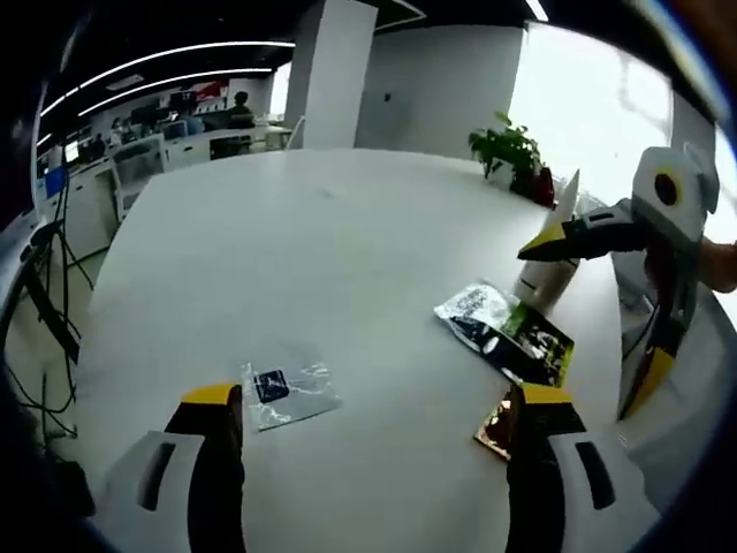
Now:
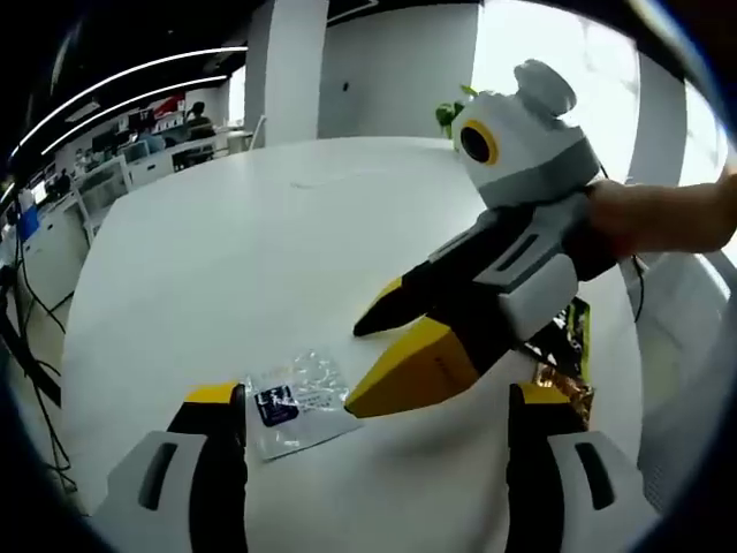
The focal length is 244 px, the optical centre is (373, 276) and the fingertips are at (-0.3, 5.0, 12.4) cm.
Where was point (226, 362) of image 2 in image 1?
[232, 342]
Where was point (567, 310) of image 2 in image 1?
[548, 343]
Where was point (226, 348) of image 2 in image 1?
[236, 333]
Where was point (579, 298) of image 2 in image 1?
[565, 334]
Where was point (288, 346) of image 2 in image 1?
[289, 337]
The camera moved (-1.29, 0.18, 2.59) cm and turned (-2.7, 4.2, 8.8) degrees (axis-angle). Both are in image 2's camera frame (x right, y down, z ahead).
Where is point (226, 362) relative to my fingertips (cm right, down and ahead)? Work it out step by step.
In image 1: (232, 342)
Lens distortion: too large to triangulate
Depth by eye ≈ 13.5 cm
Right of the camera ≈ -9.9 cm
Down from the camera ≈ 5.7 cm
Offset = (right, down, depth) - fingertips = (-9.9, 5.7, 13.5) - (-0.3, 5.0, 12.4) = (-9.6, 0.7, 1.1) cm
Between the fingers? no
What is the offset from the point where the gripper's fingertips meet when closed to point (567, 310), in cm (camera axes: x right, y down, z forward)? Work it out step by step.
In image 1: (548, 343)
Lens distortion: too large to triangulate
Depth by eye ≈ 19.6 cm
Right of the camera ≈ 20.5 cm
Down from the camera ≈ 3.6 cm
Offset = (right, down, depth) - fingertips = (20.5, 3.6, 19.6) - (-0.3, 5.0, 12.4) = (20.8, -1.4, 7.2) cm
Between the fingers? no
